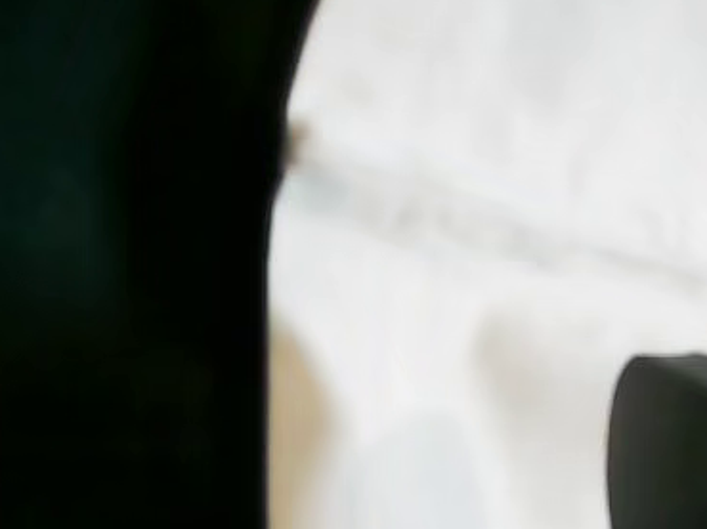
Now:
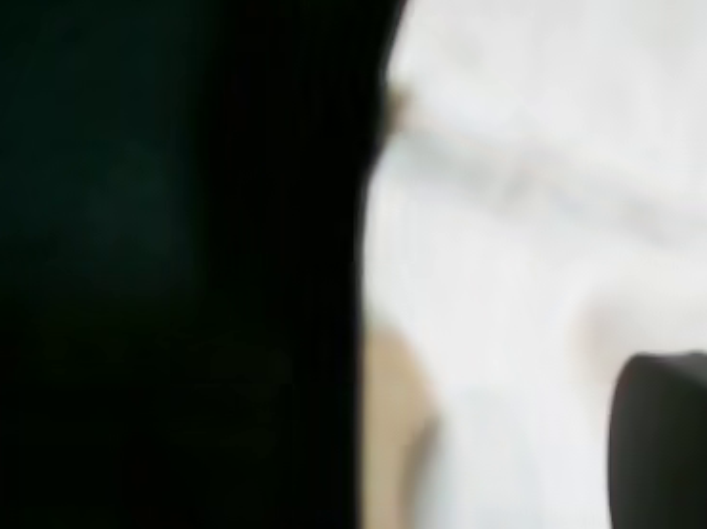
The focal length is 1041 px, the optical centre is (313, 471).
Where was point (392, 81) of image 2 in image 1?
[293, 116]
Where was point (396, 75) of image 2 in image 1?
[296, 111]
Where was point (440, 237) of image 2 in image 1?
[340, 261]
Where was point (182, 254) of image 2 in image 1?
[103, 276]
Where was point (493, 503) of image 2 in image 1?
[392, 506]
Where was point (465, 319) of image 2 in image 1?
[362, 335]
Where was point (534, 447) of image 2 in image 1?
[429, 454]
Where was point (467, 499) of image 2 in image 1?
[367, 502]
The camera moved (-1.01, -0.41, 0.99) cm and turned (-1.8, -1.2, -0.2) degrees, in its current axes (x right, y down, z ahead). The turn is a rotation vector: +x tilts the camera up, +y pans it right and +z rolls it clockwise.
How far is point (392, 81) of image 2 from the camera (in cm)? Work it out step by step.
Same point in image 1: (293, 116)
Lens distortion: small
With the camera's turn undone = (293, 116) rotated by (1.8, 1.2, 0.2) degrees = (316, 79)
Shift in x = 316 - 392 = -76 px
Pixels from centre = 316 - 313 = 3 px
Depth = (focal length × move right - pixels from centre × move ahead) / shift = (1041 × (-1.01) - 3 × 0.99) / (-76) = (-1051.41 - 2.97) / (-76) = -1054.38 / (-76) = 13.9 cm
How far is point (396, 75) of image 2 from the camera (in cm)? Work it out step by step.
Same point in image 1: (296, 111)
Lens distortion: small
With the camera's turn undone = (296, 111) rotated by (1.8, 1.2, 0.2) degrees = (319, 74)
Shift in x = 319 - 396 = -77 px
Pixels from centre = 319 - 313 = 6 px
Depth = (focal length × move right - pixels from centre × move ahead) / shift = (1041 × (-1.01) - 6 × 0.99) / (-77) = (-1051.41 - 5.94) / (-77) = -1057.35 / (-77) = 13.7 cm
